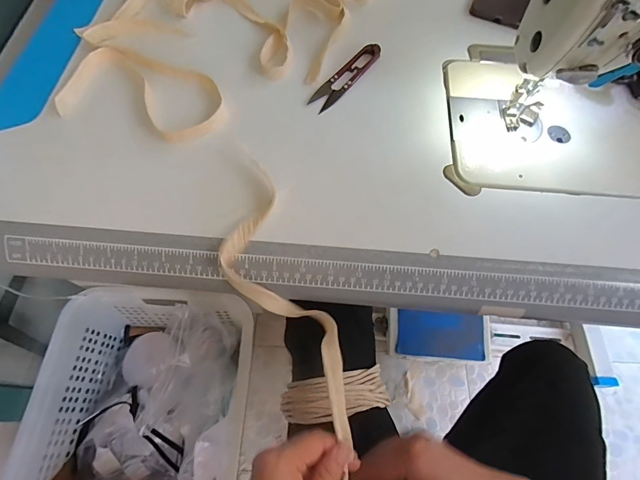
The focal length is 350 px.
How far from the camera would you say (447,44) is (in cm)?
43.5

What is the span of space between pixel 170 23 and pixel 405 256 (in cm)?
40.5

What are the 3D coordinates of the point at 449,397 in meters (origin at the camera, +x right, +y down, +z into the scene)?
(0.352, 0.428, 0.956)

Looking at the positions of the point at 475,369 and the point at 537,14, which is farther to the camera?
the point at 475,369

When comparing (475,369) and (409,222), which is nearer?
(409,222)

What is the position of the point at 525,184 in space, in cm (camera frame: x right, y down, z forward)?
(20.6, -5.6, 35.1)

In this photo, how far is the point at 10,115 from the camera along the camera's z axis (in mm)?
400

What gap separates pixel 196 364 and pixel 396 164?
63.0cm

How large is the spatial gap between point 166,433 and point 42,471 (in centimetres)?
22.6

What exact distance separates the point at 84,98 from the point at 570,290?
518 mm

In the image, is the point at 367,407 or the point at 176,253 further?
the point at 367,407

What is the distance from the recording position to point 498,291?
31.2 cm

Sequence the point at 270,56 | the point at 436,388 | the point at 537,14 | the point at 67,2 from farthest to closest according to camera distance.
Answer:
1. the point at 436,388
2. the point at 67,2
3. the point at 270,56
4. the point at 537,14

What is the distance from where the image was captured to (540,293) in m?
0.311

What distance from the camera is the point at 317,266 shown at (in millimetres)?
313

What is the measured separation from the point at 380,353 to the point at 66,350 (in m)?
0.762

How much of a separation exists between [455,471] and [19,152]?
0.520m

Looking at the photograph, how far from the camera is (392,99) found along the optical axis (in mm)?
393

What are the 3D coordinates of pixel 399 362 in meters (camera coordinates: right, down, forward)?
(0.221, 0.339, 0.973)

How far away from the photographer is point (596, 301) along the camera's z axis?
1.023 ft

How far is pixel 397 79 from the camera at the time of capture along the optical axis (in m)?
0.408

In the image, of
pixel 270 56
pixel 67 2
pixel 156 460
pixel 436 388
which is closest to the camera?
pixel 270 56

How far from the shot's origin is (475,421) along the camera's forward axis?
24.85 inches
